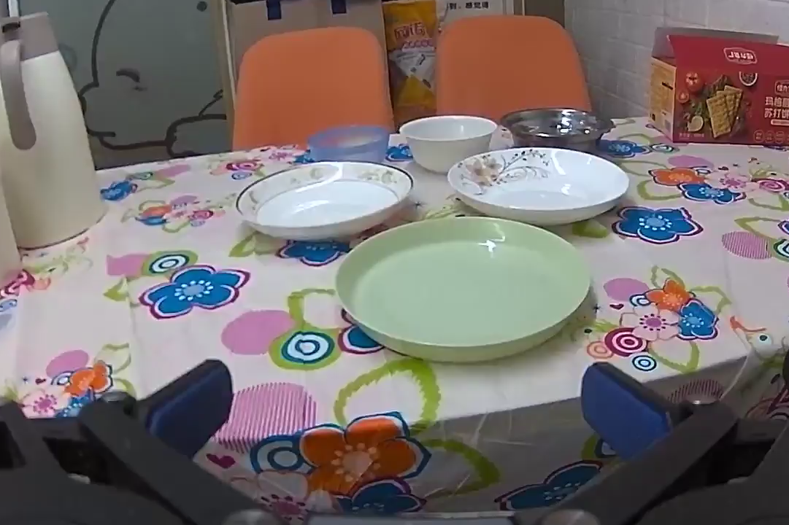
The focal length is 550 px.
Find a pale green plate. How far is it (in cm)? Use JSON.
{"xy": [463, 286], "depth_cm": 40.3}
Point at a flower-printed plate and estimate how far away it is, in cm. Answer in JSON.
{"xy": [540, 184], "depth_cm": 57.6}
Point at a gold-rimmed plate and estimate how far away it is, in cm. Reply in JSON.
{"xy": [325, 198], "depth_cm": 56.2}
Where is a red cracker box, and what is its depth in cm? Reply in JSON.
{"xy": [726, 85], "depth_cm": 66.3}
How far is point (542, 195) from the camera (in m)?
0.550
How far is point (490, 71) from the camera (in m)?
1.207
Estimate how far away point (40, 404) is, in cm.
28.2
